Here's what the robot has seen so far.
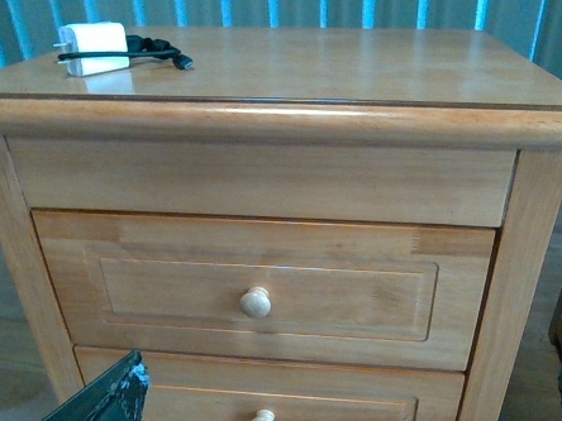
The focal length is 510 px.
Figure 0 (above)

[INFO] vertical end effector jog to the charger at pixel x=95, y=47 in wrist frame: Up: 1.1 cm
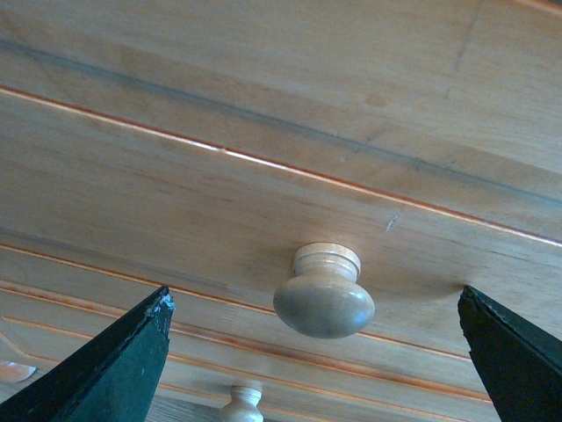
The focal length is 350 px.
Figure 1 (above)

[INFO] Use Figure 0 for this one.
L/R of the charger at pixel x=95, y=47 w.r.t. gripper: Left
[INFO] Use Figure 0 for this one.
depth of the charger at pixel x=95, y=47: 39.2 cm
